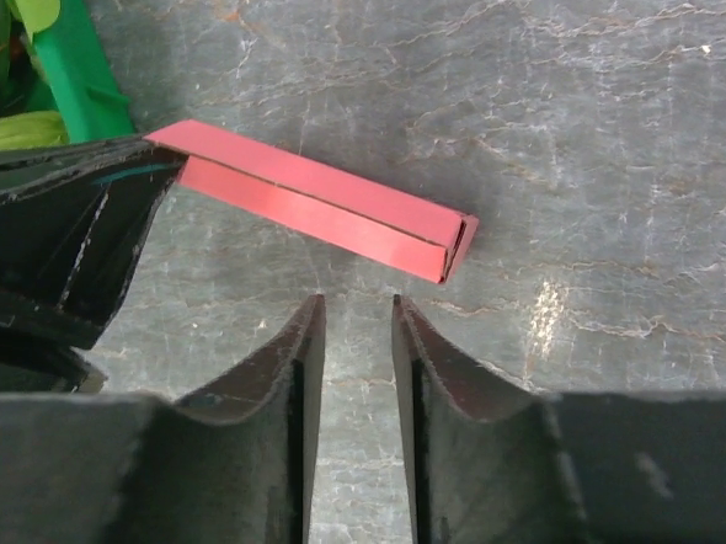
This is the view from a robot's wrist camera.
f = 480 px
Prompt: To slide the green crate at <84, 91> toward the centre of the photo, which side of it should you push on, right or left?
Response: left

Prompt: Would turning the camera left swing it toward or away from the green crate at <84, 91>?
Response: toward

